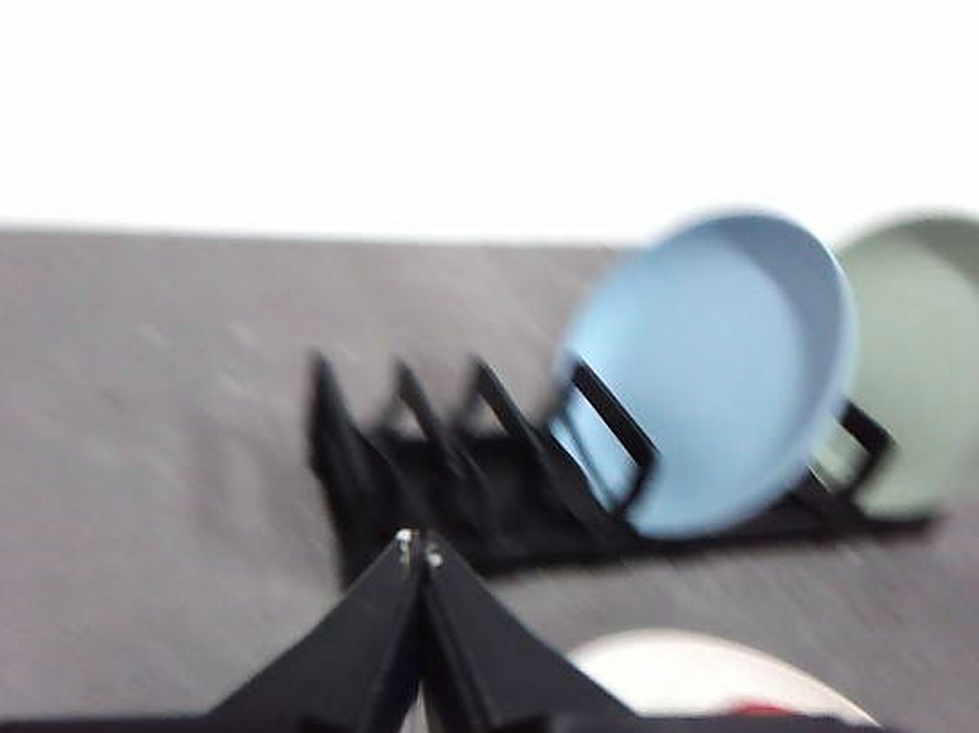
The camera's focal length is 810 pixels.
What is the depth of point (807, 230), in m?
0.45
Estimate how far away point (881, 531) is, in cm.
53.8
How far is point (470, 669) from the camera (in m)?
0.09
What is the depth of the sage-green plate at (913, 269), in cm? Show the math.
Actual size ≈ 19.8 cm
Edge pixels: (908, 221), (908, 515)
Size in the image = 515 - 221 = 294 px
Distance = focal length * actual size / size in the image = 810 * 19.8 / 294 = 54.6 cm
